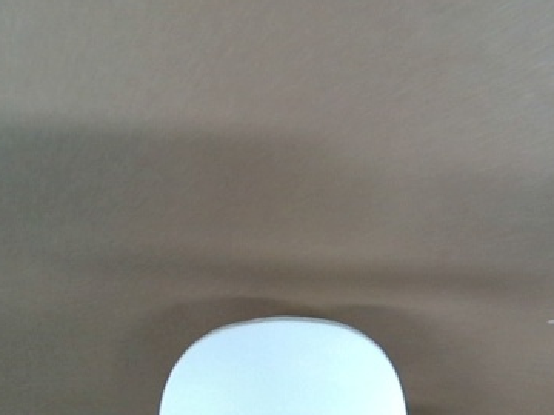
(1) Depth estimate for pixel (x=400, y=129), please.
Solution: I'd say 15.3 centimeters.
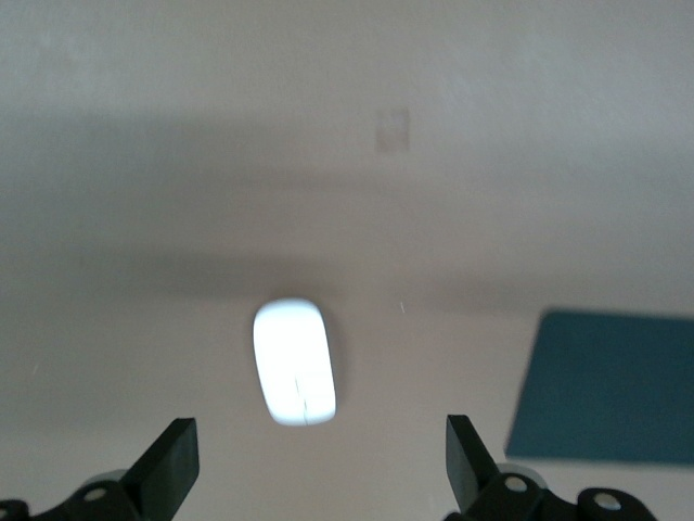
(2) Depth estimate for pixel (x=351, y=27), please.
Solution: I'd say 27.1 centimeters.
